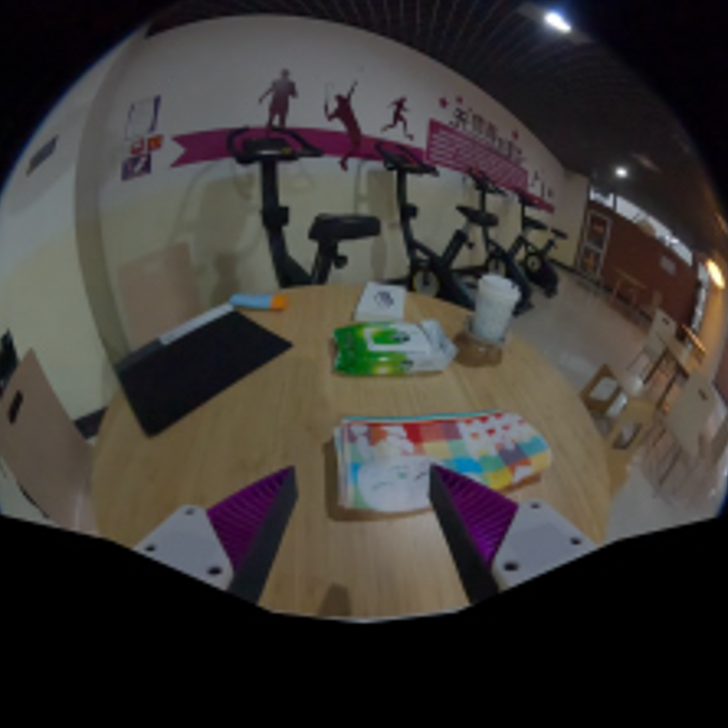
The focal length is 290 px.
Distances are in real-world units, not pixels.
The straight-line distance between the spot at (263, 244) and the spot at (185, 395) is 69 in.
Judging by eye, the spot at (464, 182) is 104 in from the camera.
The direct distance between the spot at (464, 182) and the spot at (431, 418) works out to 129 in.
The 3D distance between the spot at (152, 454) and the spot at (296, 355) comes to 12 in.
